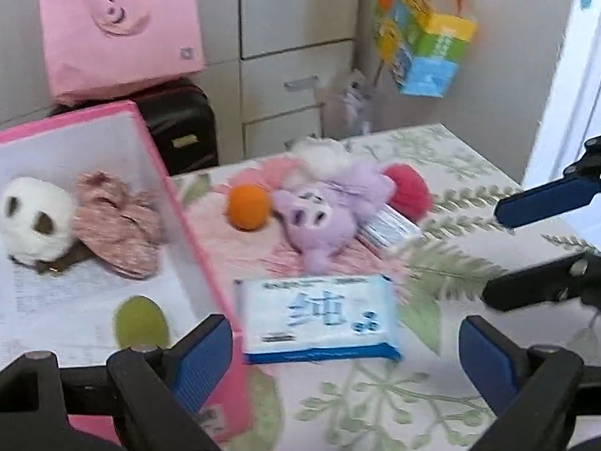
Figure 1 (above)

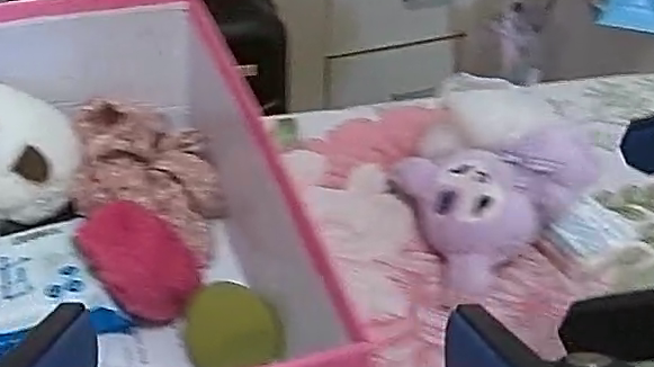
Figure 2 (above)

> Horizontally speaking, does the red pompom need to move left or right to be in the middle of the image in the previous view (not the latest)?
left
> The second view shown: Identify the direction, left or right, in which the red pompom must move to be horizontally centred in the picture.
right
